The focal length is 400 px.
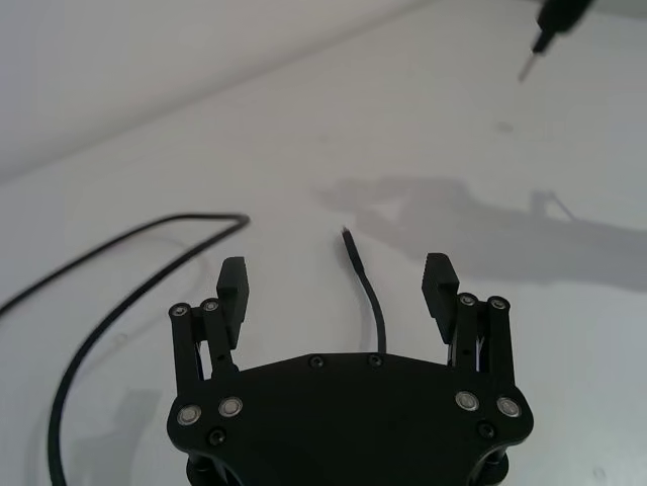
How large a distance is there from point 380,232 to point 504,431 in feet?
0.746

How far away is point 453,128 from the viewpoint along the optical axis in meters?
0.424

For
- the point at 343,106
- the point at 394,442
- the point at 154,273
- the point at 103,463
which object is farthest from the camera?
the point at 343,106

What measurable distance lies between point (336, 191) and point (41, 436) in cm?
25.9

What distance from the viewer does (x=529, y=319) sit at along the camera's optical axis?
0.252 metres

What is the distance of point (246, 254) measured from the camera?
0.985 ft

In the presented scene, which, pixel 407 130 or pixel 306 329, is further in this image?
pixel 407 130

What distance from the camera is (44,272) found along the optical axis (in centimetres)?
29.2

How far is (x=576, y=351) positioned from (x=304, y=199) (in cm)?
22.3

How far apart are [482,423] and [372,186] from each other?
0.276 m

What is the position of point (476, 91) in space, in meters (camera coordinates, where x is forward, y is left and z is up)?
(0.486, -0.185, 0.186)

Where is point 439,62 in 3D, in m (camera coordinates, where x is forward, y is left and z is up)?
(0.553, -0.159, 0.252)

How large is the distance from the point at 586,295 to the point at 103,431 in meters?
0.304

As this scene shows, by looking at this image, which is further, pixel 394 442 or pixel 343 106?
pixel 343 106

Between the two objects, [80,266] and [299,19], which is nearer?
[80,266]

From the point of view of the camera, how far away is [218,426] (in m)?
0.095

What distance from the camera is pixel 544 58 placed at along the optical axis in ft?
1.825

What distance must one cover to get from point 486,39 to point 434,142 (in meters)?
0.328

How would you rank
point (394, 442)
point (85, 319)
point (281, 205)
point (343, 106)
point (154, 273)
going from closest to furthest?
point (394, 442) → point (85, 319) → point (154, 273) → point (281, 205) → point (343, 106)

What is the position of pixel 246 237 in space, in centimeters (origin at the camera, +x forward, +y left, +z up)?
(31.4, 6.1, 0.6)

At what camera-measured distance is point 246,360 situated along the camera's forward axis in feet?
0.782

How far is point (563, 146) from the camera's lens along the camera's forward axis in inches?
15.51

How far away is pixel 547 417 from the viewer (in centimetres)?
20.9
